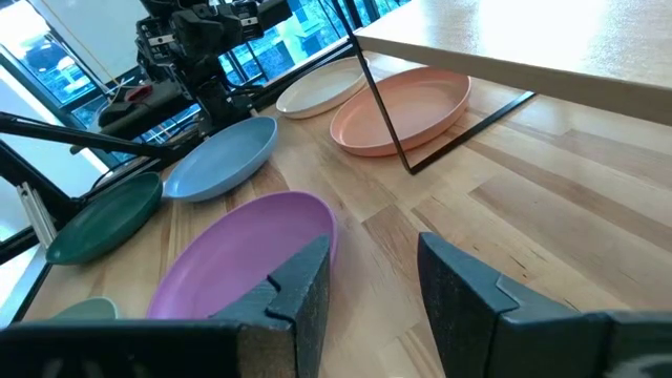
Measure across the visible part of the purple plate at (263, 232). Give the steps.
Physical size ≈ 19.2 cm
Edges: (157, 291), (332, 213)
Apparent size = √((332 − 157)² + (291 − 213)²) = 192 px
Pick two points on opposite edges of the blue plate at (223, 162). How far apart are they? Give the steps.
Physical size ≈ 19.1 cm
Edges: (170, 197), (276, 126)
Apparent size = √((276 − 170)² + (197 − 126)²) = 128 px
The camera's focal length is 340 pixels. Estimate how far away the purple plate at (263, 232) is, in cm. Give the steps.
Distance = focal length × physical size ÷ apparent size = 340 × 19.2 ÷ 192 = 34.0 cm
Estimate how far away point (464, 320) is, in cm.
7.3
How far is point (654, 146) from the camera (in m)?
0.257
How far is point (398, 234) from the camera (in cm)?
29.9
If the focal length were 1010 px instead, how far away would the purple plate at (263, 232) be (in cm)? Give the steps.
Distance = focal length × physical size ÷ apparent size = 1010 × 19.2 ÷ 192 = 101.0 cm
